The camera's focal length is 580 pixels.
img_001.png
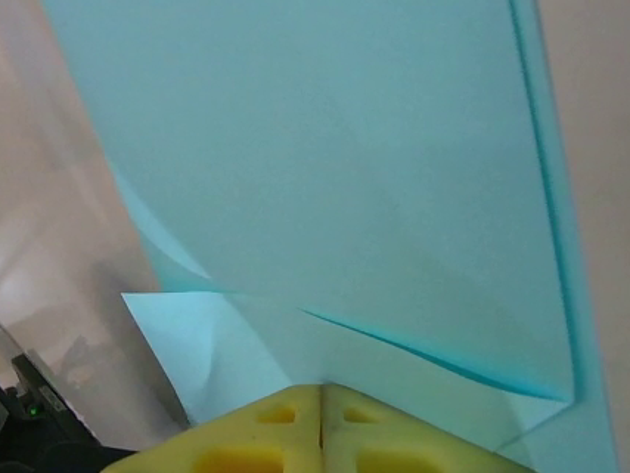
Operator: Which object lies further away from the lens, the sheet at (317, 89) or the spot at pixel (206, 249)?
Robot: The spot at pixel (206, 249)
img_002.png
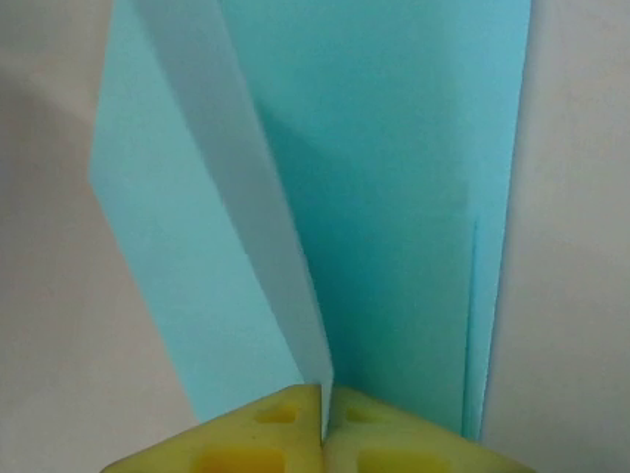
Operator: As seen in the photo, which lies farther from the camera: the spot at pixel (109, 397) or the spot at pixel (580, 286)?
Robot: The spot at pixel (109, 397)
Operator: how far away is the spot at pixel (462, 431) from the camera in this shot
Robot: 8.6 cm
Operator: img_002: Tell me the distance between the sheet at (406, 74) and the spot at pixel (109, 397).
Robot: 10.1 cm
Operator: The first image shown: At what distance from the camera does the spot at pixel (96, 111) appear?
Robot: 11.9 cm
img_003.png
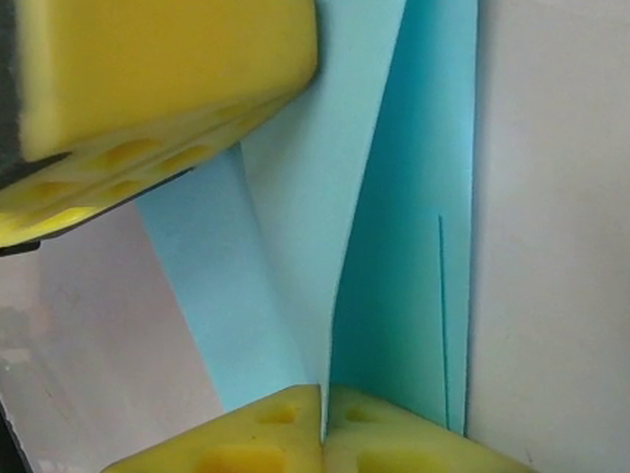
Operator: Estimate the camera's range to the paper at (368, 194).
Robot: 8.9 cm
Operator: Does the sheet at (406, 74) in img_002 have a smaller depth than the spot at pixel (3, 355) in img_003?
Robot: Yes
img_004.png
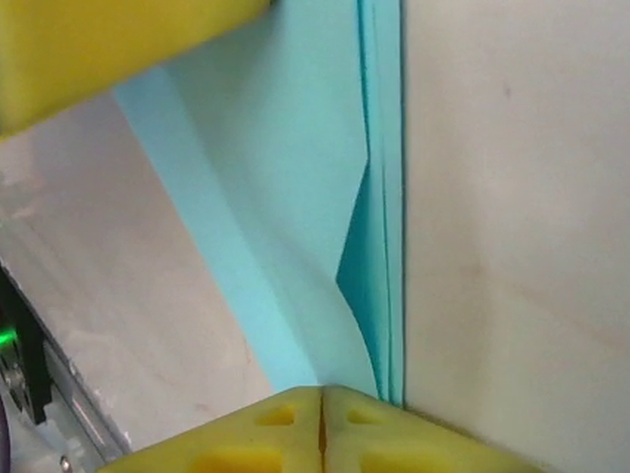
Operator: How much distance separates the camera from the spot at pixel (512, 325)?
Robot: 6.8 cm
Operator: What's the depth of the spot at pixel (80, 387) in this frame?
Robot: 24.9 cm
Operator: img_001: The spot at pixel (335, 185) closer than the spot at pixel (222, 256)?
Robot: Yes
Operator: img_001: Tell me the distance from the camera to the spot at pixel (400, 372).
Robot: 7.9 cm
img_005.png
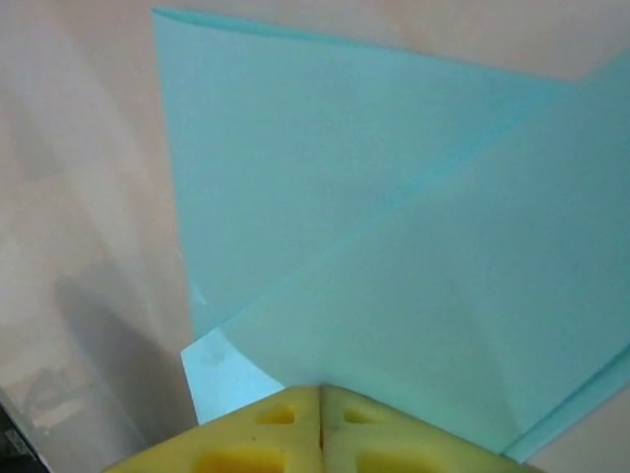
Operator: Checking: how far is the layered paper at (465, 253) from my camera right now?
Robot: 6.5 cm
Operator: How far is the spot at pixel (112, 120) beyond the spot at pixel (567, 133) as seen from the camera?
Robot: 6.9 cm
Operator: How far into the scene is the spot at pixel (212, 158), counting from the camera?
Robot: 9.7 cm
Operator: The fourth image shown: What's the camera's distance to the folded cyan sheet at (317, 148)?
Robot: 8.4 cm
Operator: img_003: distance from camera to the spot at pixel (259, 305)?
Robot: 11.5 cm
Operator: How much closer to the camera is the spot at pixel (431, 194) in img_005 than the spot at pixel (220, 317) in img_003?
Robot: 6.0 cm
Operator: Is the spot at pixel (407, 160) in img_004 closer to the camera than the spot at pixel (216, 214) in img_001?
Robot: Yes
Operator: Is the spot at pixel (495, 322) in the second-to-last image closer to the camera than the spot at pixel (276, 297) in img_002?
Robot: Yes
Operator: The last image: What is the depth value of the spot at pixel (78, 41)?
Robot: 12.1 cm
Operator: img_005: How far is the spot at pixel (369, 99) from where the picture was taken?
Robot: 6.8 cm
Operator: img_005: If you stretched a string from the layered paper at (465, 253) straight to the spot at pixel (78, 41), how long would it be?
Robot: 9.8 cm
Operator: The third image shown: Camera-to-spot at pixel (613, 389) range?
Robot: 6.6 cm
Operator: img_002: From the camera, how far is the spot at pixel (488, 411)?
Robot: 8.4 cm
